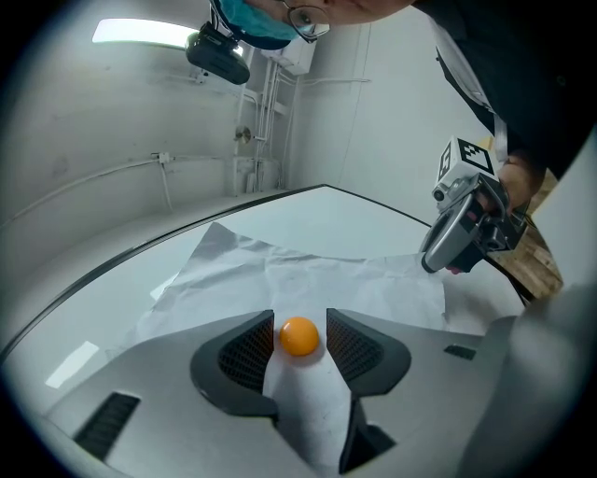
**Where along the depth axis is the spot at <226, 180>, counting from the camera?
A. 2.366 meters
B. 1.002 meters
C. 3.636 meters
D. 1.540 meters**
D. 1.540 meters

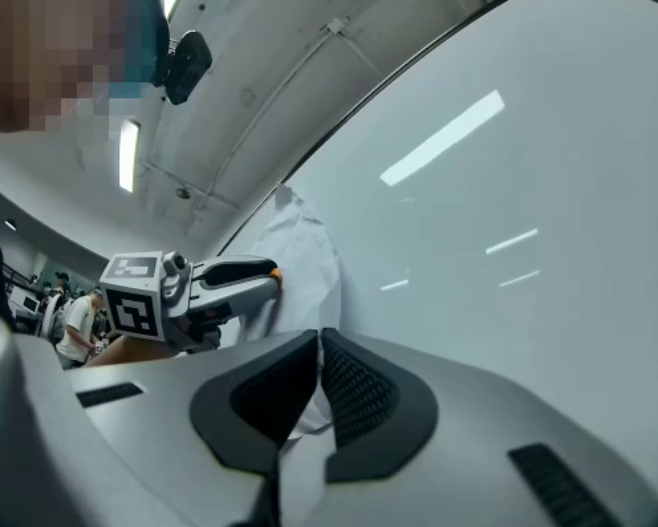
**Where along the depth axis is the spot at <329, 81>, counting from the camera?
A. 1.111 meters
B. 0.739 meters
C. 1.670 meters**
A. 1.111 meters

